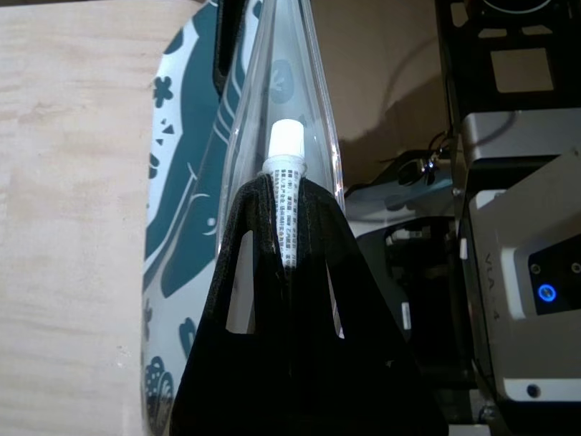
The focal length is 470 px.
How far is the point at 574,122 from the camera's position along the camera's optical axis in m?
0.502

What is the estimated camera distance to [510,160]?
0.491 m

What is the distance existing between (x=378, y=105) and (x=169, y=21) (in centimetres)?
93.9

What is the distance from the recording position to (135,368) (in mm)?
247

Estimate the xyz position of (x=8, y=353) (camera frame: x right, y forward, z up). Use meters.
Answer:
(-0.157, 0.244, -0.076)

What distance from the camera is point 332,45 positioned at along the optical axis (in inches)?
48.11

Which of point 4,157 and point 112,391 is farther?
point 4,157

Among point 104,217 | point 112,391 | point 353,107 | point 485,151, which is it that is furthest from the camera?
point 353,107

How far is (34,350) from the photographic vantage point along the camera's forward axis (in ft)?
0.806

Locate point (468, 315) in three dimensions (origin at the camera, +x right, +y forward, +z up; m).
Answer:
(0.189, 0.520, -0.103)

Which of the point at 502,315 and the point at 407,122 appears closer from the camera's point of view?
the point at 502,315

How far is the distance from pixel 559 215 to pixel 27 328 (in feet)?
1.164

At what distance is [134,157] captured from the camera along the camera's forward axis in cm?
28.1

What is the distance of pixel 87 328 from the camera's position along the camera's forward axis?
0.251 m

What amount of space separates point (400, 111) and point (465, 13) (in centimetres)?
63.1

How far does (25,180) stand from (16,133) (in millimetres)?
34

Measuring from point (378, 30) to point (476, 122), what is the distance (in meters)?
0.841

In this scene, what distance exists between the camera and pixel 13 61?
0.294 meters

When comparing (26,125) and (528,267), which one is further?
(528,267)

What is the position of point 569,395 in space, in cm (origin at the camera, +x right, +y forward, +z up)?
(24.3, 43.6, -15.6)

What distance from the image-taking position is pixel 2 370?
0.242 meters

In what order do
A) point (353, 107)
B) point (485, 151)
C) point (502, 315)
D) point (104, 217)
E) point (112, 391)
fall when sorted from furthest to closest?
point (353, 107) > point (485, 151) > point (502, 315) > point (104, 217) > point (112, 391)

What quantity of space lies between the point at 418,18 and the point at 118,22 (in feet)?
3.719
